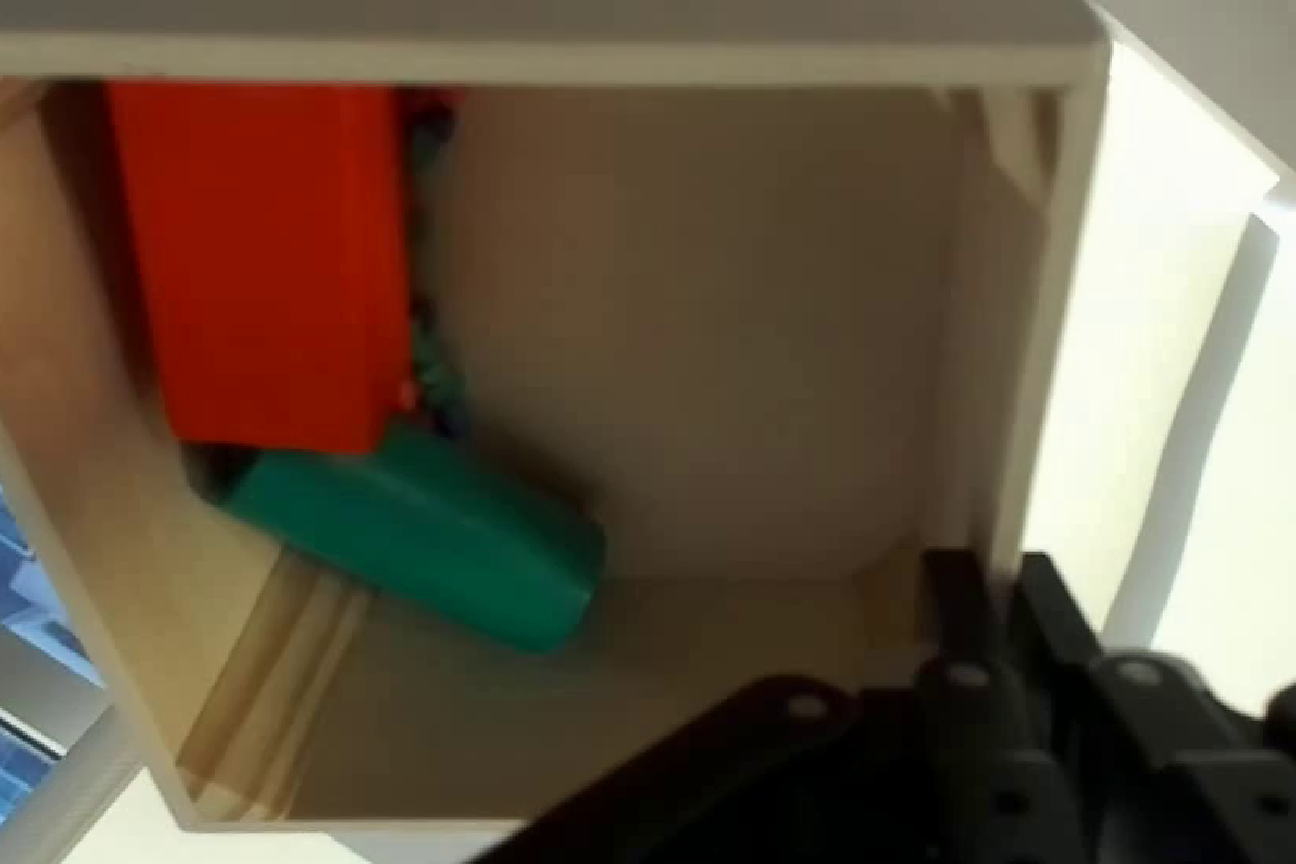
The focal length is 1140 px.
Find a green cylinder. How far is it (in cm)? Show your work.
Pixel: (407, 515)
Edges: (381, 588), (444, 440)
Span in the image = sqrt((444 - 381)^2 + (588 - 440)^2) = 161 px
Real span: about 3.0 cm
Depth = focal length * real span / span in the image = 1140 * 3.0 / 161 = 21.2 cm
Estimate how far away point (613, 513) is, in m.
0.23
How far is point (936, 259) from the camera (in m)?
0.20
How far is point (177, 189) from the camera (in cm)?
15.9
